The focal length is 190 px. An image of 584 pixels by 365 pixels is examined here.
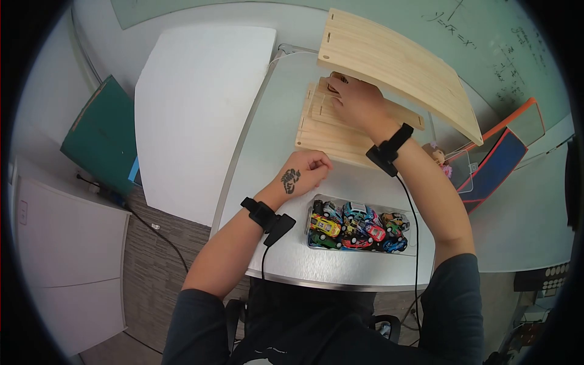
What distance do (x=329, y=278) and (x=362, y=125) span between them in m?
0.307

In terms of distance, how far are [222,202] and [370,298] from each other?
54.9cm

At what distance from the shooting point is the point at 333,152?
41.6 centimetres

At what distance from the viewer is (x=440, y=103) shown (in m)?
0.198

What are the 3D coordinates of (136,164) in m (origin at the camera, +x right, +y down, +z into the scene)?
(-0.877, -0.106, 0.758)

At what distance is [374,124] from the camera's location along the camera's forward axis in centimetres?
27.6

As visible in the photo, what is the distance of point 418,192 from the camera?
0.262m

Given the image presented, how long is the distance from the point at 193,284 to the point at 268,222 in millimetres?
180

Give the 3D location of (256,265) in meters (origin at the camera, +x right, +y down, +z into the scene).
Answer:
(-0.076, 0.162, 0.342)

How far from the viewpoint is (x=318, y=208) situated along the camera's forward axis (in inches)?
14.10

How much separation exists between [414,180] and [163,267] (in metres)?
1.259

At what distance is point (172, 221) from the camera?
3.011 feet

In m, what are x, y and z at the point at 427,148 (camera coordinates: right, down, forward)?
(0.358, -0.095, 0.406)

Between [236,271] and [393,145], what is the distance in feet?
1.114

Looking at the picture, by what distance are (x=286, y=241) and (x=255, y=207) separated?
10.8 cm

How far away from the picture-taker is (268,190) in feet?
1.089

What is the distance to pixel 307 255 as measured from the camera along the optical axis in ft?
1.191

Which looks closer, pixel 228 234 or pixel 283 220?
pixel 228 234

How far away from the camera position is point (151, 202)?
2.909 feet
